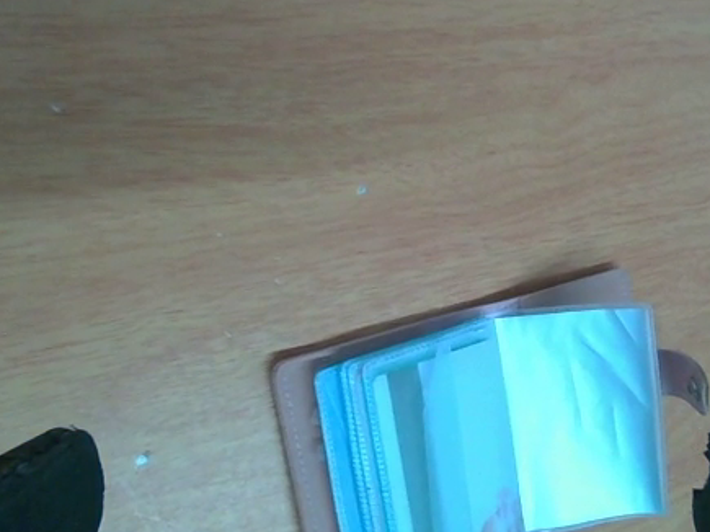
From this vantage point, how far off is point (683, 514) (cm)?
The camera is 30.0 centimetres from point (683, 514).
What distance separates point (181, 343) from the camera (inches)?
It's 8.2 inches away.
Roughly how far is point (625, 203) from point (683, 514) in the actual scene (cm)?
Roughly 15.4 centimetres in a straight line.
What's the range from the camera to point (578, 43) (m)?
I'd estimate 0.260 metres.
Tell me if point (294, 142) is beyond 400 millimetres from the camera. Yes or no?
No.
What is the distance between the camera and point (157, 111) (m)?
Its depth is about 0.202 metres.
